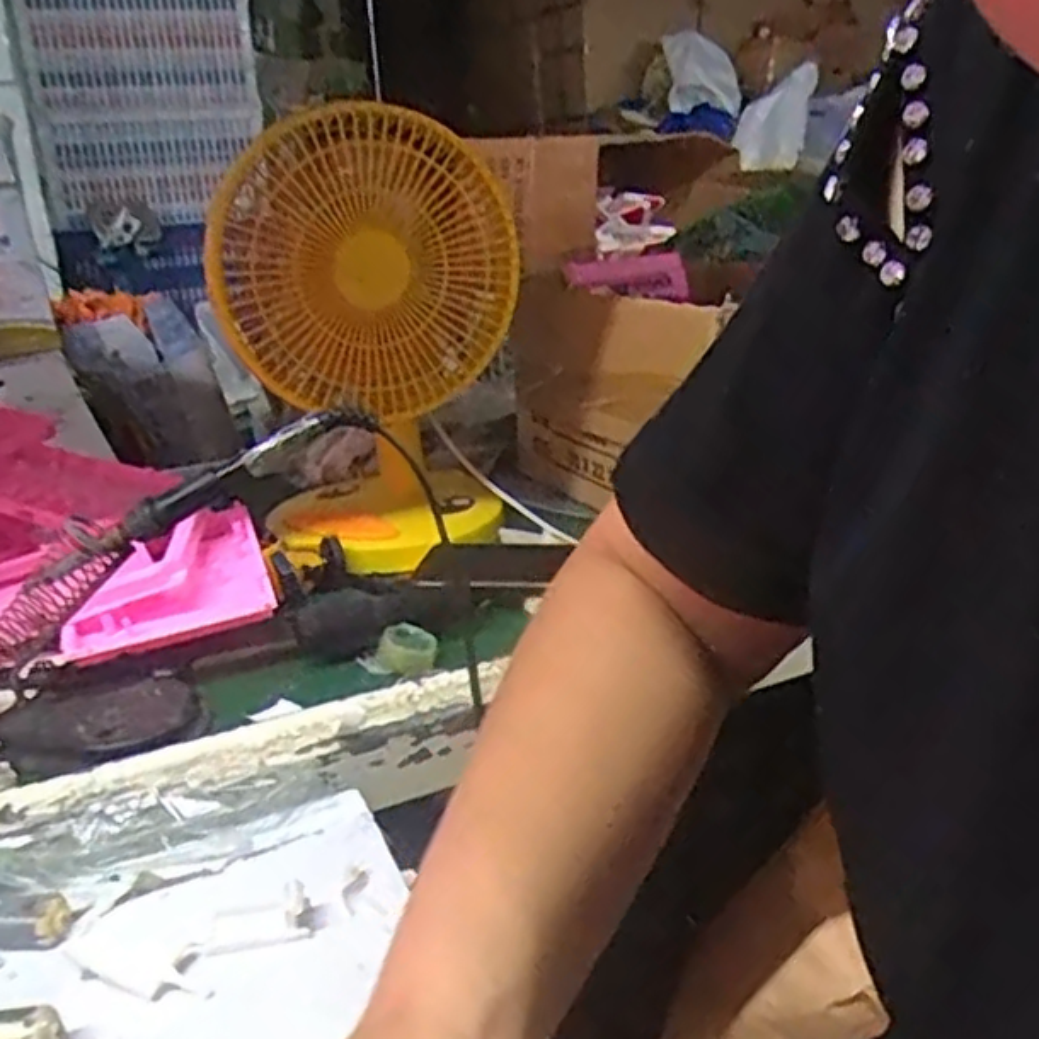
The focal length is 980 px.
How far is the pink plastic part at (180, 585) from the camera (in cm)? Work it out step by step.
Endpoints: (59, 642), (272, 580)
True size: about 14.9 cm
Apparent size = sqrt((272 - 59)^2 + (642 - 580)^2) = 222 px
Depth = focal length * true size / apparent size = 980 * 14.9 / 222 = 65.8 cm
